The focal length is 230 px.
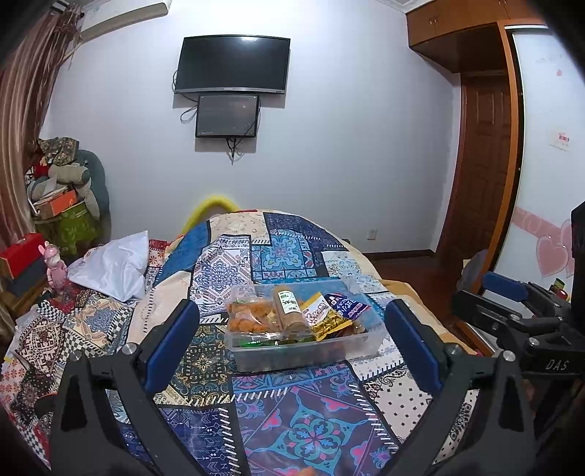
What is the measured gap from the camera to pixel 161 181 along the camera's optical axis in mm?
1347

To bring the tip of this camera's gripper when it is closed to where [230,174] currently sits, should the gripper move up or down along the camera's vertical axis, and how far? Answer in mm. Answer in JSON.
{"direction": "up", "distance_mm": 459}

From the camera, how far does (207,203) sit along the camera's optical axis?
1.471m

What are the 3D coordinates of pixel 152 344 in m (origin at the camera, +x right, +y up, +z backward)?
(-0.058, -0.044, -0.071)

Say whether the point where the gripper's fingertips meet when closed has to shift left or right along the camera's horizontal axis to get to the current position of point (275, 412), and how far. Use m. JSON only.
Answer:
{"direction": "left", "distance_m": 0.024}

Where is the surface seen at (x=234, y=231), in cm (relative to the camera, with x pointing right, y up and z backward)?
(-18.6, 1.5, -70.4)

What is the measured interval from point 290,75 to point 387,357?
5.272 feet

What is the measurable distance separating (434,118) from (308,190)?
4.660 feet

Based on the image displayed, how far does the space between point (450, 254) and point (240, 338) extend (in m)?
2.249

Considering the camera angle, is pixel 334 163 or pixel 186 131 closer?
pixel 186 131

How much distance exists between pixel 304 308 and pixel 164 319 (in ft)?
0.974

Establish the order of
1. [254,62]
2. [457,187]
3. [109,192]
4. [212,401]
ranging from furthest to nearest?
[457,187]
[109,192]
[254,62]
[212,401]

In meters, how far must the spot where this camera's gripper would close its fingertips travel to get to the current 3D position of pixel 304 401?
0.251

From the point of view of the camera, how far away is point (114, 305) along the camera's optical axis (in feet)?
1.870

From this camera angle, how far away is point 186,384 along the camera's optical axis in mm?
273

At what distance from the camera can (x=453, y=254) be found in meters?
1.799

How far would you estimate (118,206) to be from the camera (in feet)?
4.304

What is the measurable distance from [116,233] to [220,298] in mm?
1520

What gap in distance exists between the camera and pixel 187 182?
4.598 feet

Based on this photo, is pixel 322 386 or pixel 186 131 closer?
pixel 322 386

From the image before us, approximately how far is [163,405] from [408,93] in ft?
7.300

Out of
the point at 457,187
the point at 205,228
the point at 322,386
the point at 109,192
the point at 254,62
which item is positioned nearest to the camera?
the point at 322,386

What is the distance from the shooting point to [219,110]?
3.903 ft

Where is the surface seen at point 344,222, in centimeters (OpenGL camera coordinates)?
(42.2, 11.2, -179.5)

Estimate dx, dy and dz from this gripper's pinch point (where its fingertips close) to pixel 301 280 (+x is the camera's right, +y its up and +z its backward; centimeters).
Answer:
(2.6, -9.5, -52.3)

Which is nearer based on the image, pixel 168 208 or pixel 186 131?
pixel 186 131

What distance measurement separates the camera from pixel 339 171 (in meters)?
1.604
